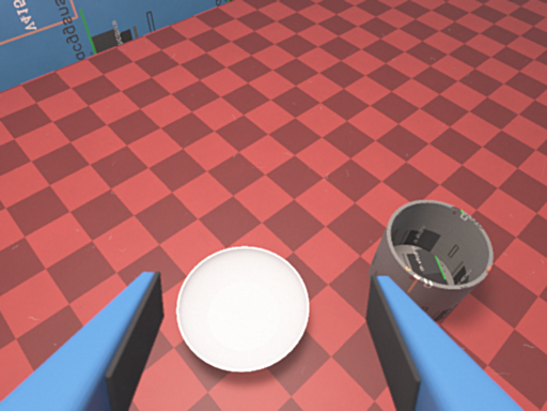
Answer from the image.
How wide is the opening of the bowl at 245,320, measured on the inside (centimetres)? 11
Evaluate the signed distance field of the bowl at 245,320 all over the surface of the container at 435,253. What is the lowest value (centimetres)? 7
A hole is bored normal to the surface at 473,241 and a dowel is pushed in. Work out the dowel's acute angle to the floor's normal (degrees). 90
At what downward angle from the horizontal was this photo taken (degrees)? 53
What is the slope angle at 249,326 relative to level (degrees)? 0
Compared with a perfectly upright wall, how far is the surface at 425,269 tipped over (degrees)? 90
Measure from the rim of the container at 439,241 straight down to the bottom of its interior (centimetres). 7
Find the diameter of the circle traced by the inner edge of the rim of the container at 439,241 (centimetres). 8
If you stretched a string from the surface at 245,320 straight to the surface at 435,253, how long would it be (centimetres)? 20
